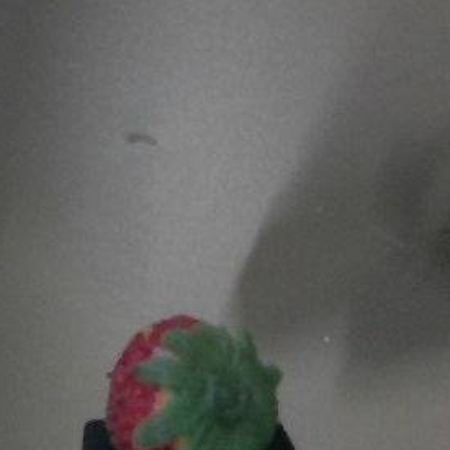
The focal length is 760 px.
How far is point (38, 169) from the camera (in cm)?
18.6
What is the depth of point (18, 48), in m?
0.177
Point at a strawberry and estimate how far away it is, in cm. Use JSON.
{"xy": [192, 406], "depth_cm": 13.4}
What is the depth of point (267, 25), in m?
0.159
